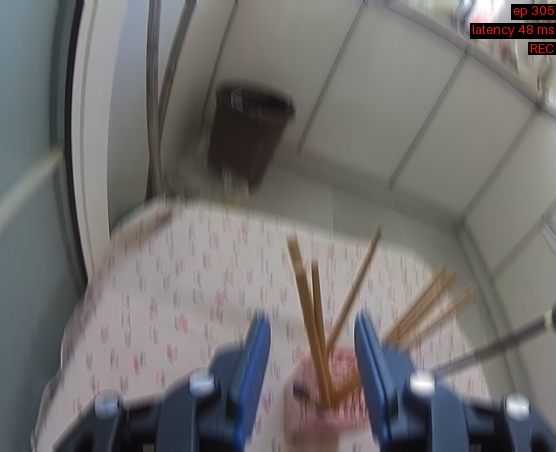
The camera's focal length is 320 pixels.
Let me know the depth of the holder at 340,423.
9.8 inches.
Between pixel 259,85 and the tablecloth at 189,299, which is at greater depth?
Pixel 259,85.
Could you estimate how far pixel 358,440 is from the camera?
12.1 inches.
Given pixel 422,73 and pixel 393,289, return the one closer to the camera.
Pixel 393,289.
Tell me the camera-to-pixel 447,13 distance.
42.8 inches.
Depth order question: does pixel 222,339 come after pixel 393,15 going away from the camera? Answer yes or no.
No.
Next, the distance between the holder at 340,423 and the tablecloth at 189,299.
9.4 inches.
